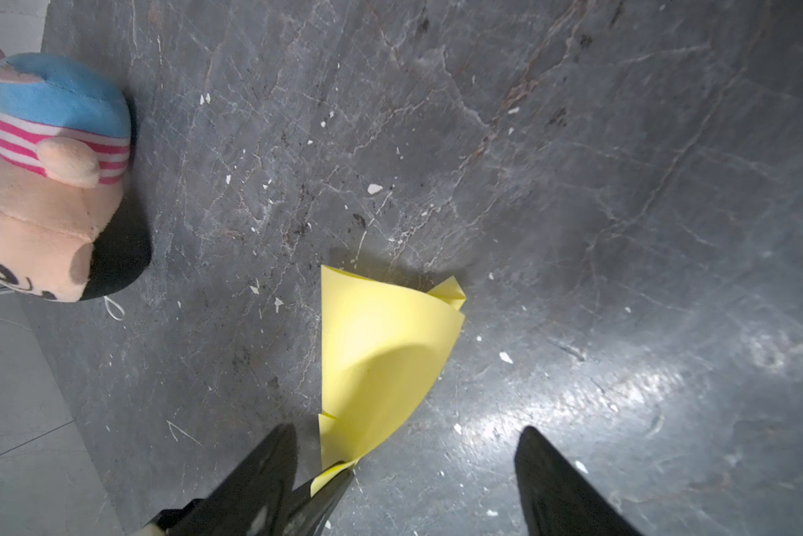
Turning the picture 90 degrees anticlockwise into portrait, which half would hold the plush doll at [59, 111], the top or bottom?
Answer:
bottom
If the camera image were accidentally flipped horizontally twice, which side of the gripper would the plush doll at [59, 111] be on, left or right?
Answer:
left
